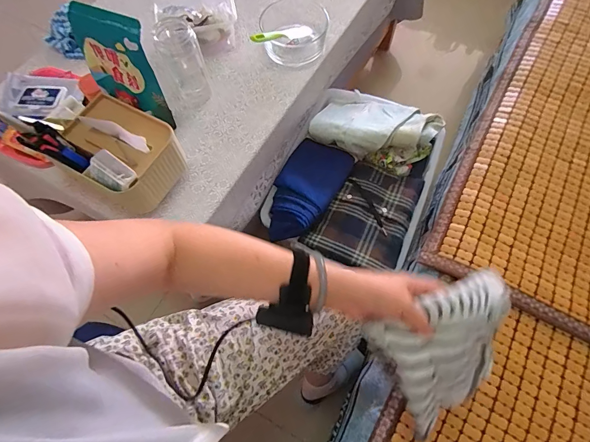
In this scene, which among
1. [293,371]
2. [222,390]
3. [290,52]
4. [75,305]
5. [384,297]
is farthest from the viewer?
[290,52]

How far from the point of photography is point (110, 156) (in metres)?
0.522

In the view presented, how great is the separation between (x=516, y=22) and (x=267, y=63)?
793 millimetres

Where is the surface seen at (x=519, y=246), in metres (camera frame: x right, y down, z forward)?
(0.435, 0.049, 0.670)

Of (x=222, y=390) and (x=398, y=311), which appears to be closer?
(x=398, y=311)

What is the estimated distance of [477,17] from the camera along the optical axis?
2.030m

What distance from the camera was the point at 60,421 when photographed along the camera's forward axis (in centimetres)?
19.8

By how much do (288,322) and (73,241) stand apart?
261 millimetres

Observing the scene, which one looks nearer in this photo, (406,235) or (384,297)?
(384,297)

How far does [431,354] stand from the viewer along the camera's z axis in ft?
1.332

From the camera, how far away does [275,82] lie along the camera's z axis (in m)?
0.753

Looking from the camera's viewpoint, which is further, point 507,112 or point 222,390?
point 507,112

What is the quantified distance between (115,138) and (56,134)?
85mm

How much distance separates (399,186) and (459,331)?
479mm

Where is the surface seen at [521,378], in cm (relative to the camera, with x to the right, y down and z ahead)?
(38.1, 26.4, 58.2)

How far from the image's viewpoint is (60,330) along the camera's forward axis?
0.206m

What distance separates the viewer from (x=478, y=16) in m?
2.021

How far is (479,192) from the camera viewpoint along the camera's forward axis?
0.721 metres

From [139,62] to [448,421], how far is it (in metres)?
0.767

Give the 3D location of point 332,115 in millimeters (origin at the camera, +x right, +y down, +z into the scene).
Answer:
(96, -275, 900)

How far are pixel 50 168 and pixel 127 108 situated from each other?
0.710ft

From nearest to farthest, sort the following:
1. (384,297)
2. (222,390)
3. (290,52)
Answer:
(384,297) → (222,390) → (290,52)

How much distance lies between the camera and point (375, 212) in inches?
31.44
